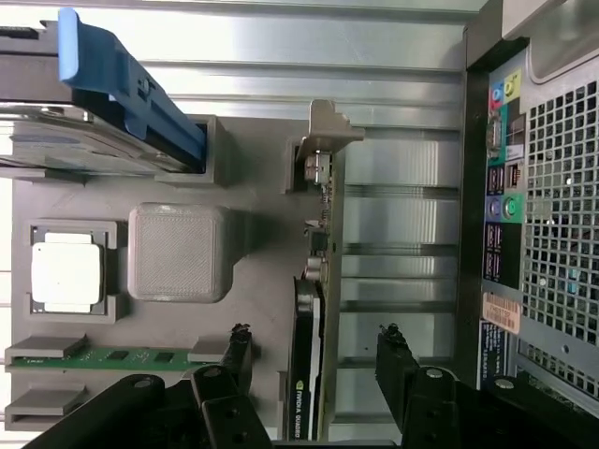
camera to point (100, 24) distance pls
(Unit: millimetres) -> 245 mm or so.
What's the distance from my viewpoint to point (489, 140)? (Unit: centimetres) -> Depth: 22.8 cm.
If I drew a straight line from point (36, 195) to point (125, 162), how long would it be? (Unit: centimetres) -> Just about 10.8 cm.
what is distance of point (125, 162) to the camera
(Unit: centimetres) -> Estimated at 17.7 cm.
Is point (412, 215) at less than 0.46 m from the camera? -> yes
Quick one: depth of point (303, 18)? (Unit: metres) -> Looks like 0.247 m.
